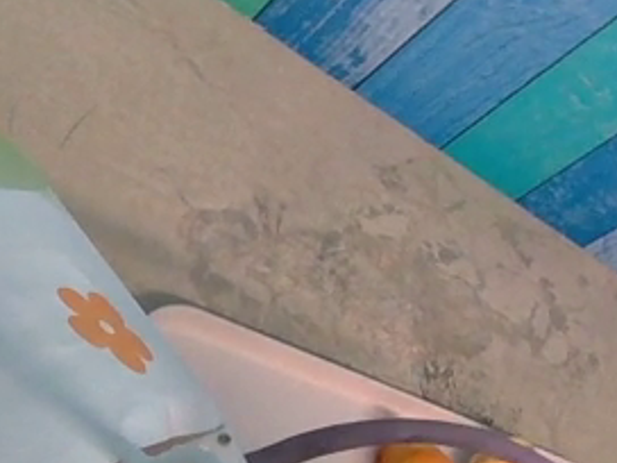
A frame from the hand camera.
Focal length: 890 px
range to the surface at (352,455)	18.3 inches
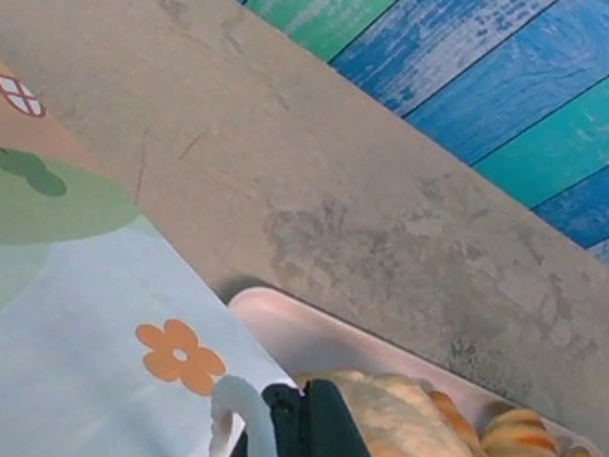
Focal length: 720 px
range to the surface at (509,261)	26.2 inches
